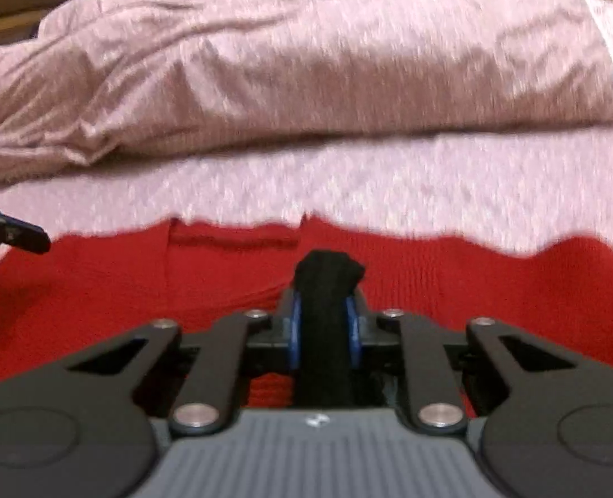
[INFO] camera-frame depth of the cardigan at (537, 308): 23.8 cm.
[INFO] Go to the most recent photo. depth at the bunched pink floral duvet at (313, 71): 49.5 cm.
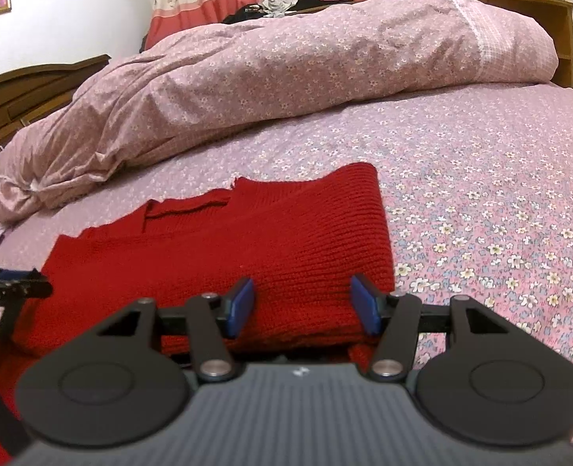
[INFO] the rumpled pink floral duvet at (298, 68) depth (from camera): 43.5 cm.
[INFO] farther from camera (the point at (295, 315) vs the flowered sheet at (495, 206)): The flowered sheet at (495, 206).
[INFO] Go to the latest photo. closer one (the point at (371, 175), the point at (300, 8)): The point at (371, 175).
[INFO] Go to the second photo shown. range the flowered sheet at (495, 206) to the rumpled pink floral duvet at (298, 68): 38.1 cm.
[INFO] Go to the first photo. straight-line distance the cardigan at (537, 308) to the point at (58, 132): 67.4 cm.
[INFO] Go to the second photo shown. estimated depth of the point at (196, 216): 32.4 cm.
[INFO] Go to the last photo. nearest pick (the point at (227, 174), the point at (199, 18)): The point at (227, 174).
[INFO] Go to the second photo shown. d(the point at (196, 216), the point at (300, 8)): 227.4 cm.
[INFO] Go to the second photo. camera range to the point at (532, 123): 28.3 cm.
